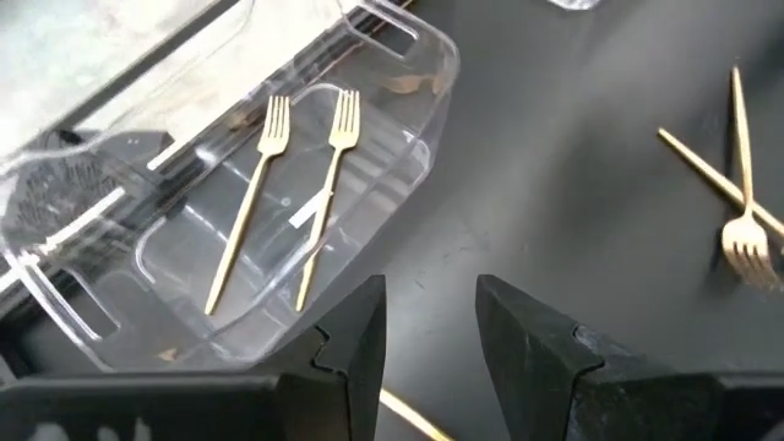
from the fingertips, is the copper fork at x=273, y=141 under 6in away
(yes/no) no
